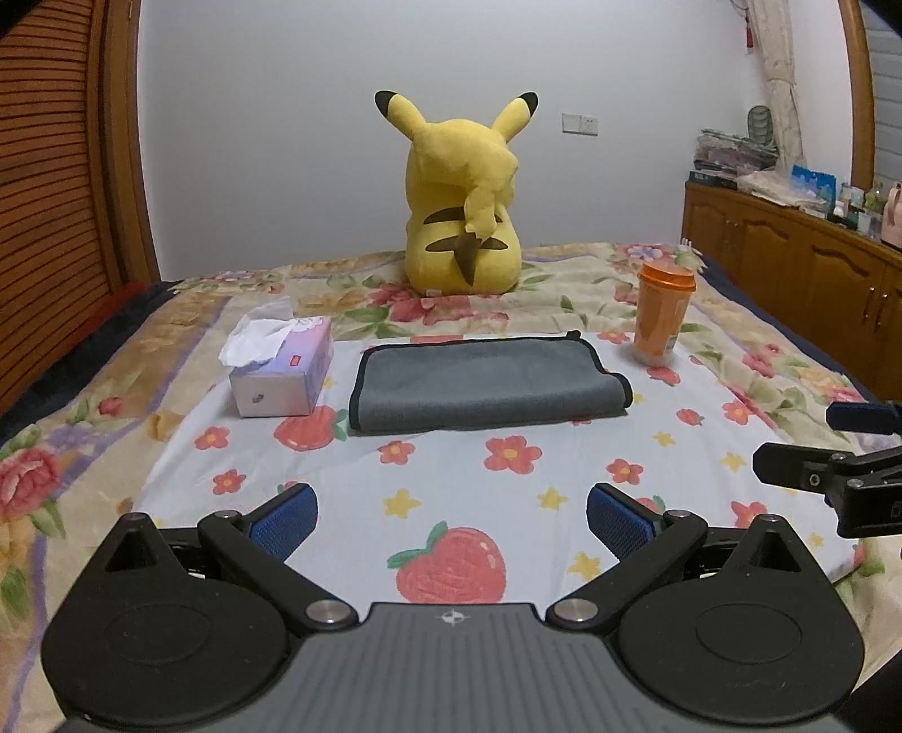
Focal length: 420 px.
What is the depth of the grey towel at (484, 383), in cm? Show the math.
Real size ~ 29.6 cm
Opposite edges: (352, 393), (621, 374)
Apparent size = sqrt((621 - 352)**2 + (393 - 374)**2) = 270 px
Distance = focal length * real size / apparent size = 420 * 29.6 / 270 = 46.0 cm
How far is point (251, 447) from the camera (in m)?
0.39
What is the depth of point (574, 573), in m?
0.27
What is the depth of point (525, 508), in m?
0.33
